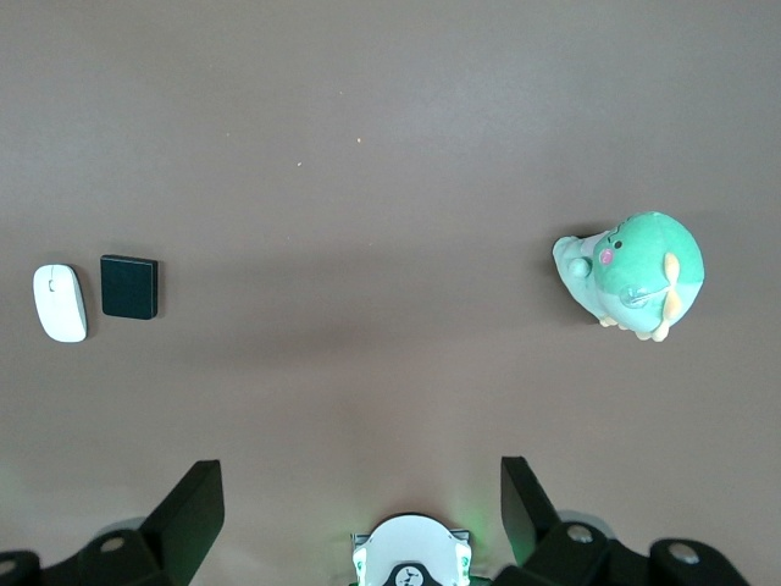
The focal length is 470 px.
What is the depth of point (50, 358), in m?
0.690
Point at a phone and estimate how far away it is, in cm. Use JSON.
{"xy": [128, 287], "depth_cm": 64.3}
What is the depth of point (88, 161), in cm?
61.6
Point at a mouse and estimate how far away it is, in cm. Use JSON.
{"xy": [59, 303], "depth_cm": 64.9}
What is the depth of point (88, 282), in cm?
65.9
